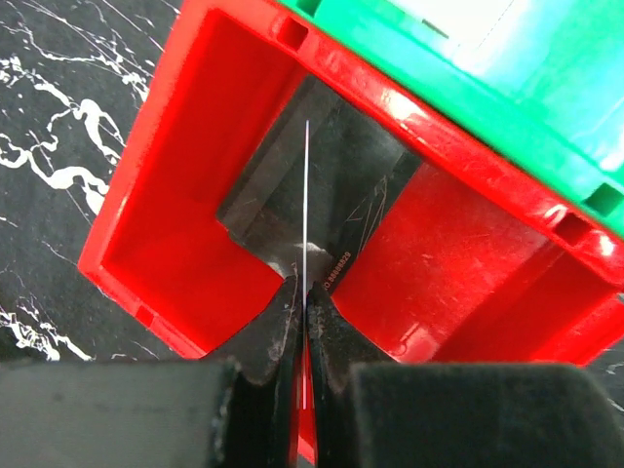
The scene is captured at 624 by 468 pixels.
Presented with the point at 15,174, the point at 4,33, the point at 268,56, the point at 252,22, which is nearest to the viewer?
the point at 252,22

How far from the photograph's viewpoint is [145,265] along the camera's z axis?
0.169m

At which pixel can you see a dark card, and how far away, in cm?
[364, 215], 19.4 cm

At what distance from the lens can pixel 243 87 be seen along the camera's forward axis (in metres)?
0.160

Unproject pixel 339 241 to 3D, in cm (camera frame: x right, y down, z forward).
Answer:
(1.3, 0.4, 20.0)

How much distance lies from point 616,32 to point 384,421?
18.3 cm

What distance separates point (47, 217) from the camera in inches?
10.60

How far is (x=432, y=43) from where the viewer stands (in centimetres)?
17.2

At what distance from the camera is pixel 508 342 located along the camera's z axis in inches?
6.64

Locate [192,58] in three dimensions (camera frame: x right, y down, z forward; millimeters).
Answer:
(-36, -53, 127)

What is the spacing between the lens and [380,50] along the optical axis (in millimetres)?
108

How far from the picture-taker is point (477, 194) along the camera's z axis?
182 mm

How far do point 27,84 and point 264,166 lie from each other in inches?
6.36

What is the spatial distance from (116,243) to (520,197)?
13.5 cm

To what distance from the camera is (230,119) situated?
168 millimetres

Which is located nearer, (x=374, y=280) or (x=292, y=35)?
(x=292, y=35)

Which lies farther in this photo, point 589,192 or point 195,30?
point 195,30

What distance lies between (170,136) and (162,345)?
16.7cm
